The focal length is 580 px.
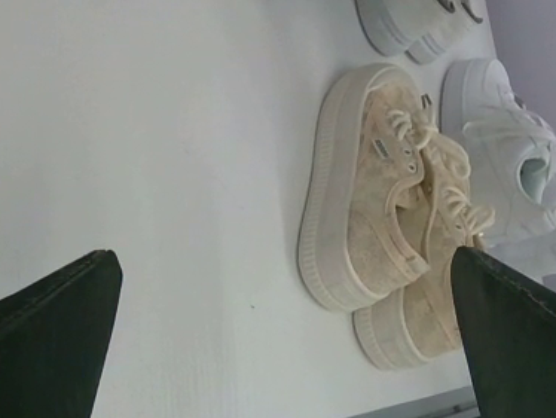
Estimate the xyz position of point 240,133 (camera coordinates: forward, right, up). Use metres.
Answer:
(0.444, -0.029, 0.058)

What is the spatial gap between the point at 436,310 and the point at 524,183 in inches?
9.85

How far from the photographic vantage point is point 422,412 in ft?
1.78

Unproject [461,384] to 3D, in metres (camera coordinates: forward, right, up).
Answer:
(0.601, 0.189, -0.180)

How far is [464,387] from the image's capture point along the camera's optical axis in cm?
60.5

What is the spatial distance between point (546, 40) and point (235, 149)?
69.5 centimetres

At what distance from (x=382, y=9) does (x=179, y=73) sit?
28.0cm

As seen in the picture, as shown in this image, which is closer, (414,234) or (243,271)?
(243,271)

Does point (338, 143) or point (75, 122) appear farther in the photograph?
point (338, 143)

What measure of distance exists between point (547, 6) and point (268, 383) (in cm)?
80.1

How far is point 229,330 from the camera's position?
1.301ft

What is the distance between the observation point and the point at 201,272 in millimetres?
390

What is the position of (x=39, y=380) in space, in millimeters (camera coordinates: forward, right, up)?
(104, -42, -30)

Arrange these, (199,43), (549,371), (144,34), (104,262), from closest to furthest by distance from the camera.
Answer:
1. (549,371)
2. (104,262)
3. (144,34)
4. (199,43)

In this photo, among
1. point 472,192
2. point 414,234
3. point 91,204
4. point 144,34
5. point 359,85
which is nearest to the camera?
point 91,204

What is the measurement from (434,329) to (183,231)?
0.22 metres

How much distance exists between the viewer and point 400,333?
1.540ft

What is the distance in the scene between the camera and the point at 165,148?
0.39 meters

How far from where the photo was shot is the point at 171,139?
0.40m

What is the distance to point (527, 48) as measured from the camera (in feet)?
3.04

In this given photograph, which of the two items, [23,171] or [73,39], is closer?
[23,171]

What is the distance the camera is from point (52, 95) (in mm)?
338
